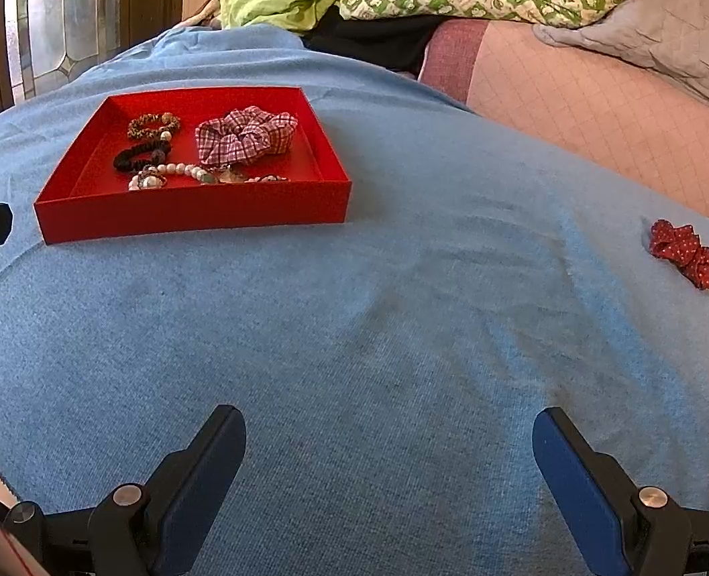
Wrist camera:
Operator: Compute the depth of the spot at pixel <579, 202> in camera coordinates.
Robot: roughly 409 millimetres
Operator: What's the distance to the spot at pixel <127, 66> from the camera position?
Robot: roughly 568 millimetres
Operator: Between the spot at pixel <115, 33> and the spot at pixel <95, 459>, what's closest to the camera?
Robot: the spot at pixel <95, 459>
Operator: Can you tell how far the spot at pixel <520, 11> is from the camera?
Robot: roughly 545 millimetres
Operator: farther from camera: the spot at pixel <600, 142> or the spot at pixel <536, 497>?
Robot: the spot at pixel <600, 142>
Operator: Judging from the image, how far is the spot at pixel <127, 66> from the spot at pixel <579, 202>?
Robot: roughly 738 millimetres
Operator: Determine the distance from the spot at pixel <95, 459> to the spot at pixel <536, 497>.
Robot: roughly 206 millimetres
